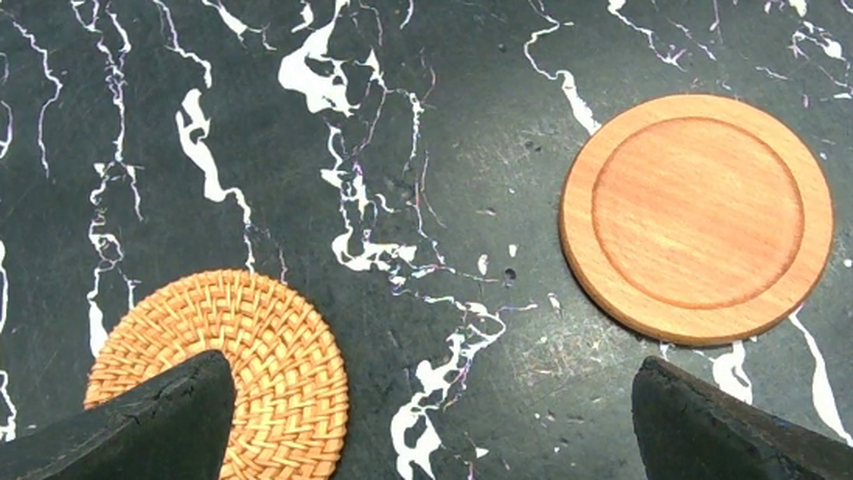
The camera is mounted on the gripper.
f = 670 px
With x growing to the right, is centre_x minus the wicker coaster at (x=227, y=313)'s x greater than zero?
yes
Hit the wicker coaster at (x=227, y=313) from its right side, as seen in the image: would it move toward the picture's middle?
no
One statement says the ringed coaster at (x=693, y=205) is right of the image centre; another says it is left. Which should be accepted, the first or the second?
the first
